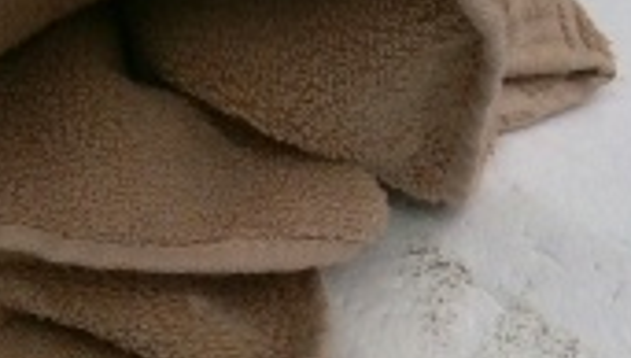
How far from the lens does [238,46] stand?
16.4cm

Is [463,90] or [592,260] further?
[592,260]

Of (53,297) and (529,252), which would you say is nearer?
(53,297)

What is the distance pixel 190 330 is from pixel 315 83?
5.6 centimetres

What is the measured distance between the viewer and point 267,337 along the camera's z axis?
0.538ft

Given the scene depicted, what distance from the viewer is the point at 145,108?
0.549 feet

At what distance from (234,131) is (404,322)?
0.059 meters

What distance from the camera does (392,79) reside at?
163 millimetres

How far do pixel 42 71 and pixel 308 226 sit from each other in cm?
6.2

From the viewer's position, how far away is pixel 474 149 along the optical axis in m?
0.177

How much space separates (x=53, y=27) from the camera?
15.5cm

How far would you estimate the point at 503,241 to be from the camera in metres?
0.205

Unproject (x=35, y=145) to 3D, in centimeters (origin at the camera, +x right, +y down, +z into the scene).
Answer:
(-5.4, -0.6, 15.0)

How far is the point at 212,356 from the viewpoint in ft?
0.515

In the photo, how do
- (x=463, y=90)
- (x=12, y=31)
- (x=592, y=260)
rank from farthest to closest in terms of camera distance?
(x=592, y=260), (x=463, y=90), (x=12, y=31)

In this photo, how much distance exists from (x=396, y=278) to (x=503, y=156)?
52 mm

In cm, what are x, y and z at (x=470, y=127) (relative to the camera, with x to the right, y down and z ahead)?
(3.1, -1.0, 17.3)

